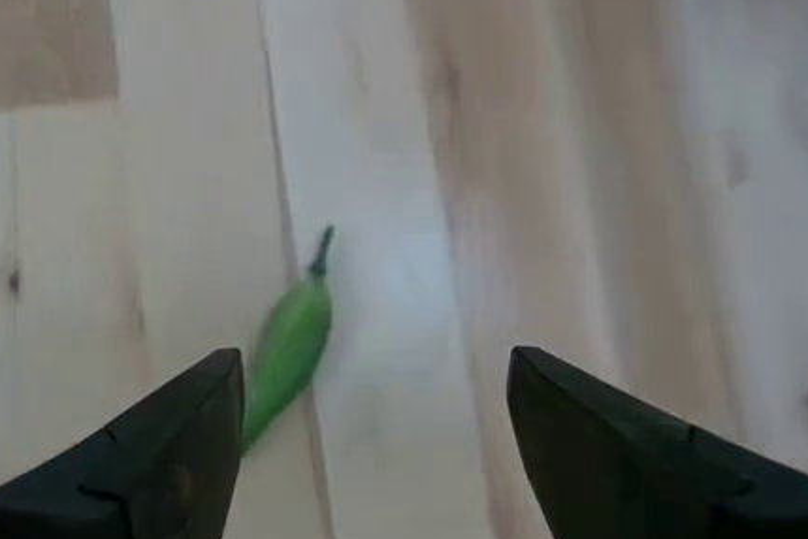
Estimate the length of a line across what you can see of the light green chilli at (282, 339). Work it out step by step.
Actual size ≈ 1.8 cm
Edges: (260, 330), (323, 355)
Size in pixels = sqrt((323 - 260)^2 + (355 - 330)^2) = 68 px
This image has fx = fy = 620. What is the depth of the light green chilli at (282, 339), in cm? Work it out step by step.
Depth = focal length * actual size / size in pixels = 620 * 1.8 / 68 = 16.4 cm
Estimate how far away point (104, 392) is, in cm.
16.5
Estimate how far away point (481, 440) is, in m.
0.17
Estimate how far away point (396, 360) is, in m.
0.17
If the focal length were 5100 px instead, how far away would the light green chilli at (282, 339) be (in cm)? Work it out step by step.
Depth = focal length * actual size / size in pixels = 5100 * 1.8 / 68 = 135.0 cm
